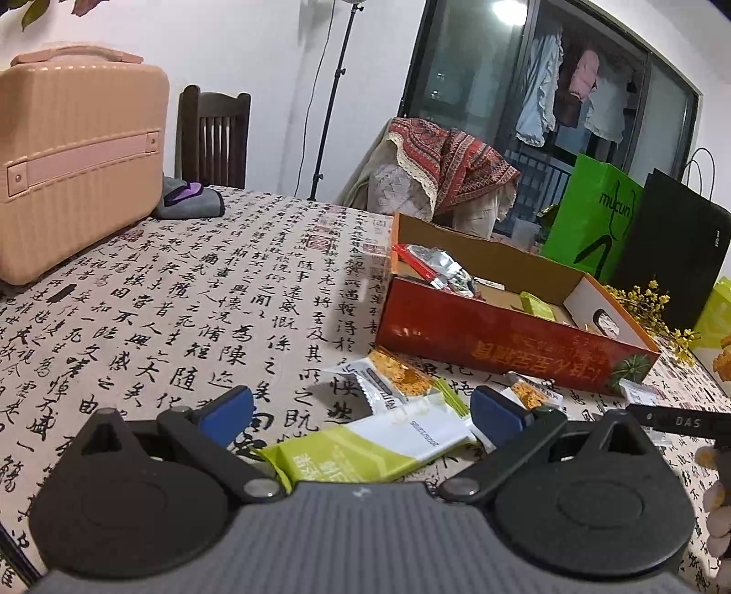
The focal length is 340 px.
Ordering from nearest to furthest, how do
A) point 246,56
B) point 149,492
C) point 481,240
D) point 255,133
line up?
point 149,492, point 481,240, point 246,56, point 255,133

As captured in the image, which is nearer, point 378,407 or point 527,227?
point 378,407

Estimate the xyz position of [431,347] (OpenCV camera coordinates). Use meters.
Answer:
(0.061, 0.039, 0.298)

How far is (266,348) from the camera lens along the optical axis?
27.0 cm

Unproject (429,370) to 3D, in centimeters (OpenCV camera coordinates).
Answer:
(5.8, 5.8, 29.2)

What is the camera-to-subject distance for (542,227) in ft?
11.164

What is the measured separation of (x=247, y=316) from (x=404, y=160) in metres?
1.001

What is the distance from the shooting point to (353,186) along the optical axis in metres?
1.237

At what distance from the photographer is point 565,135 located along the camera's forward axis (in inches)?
120.31

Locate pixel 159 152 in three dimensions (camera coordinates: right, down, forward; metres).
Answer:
(-0.297, -0.221, 0.399)

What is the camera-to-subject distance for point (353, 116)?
1.608 metres

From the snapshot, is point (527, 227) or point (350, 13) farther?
point (527, 227)

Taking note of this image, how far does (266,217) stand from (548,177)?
3.786 meters

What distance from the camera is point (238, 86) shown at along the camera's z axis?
3.072 ft

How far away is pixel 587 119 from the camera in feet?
7.283

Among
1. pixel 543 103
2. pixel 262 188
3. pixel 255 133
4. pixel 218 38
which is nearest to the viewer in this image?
pixel 218 38

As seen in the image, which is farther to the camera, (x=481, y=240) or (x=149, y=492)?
(x=481, y=240)

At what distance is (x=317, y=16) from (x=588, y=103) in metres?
2.411

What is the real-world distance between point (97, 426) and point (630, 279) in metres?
0.867

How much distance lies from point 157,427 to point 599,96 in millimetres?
3459

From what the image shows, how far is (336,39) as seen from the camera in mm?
1344

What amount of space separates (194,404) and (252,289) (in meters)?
0.165

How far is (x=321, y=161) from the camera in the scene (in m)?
1.676
